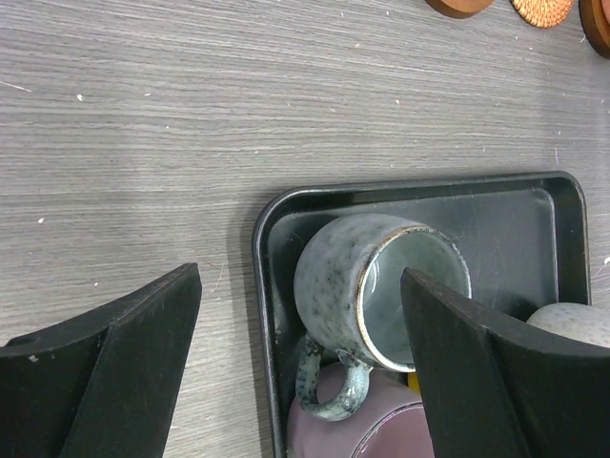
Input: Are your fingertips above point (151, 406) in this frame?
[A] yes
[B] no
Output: A
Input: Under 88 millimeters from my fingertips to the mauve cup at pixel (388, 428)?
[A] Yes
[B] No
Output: B
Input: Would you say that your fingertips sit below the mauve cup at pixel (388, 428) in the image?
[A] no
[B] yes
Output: A
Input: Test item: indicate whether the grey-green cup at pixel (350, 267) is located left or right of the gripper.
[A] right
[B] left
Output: A
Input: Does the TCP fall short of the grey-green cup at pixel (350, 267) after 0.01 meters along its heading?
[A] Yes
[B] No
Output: A
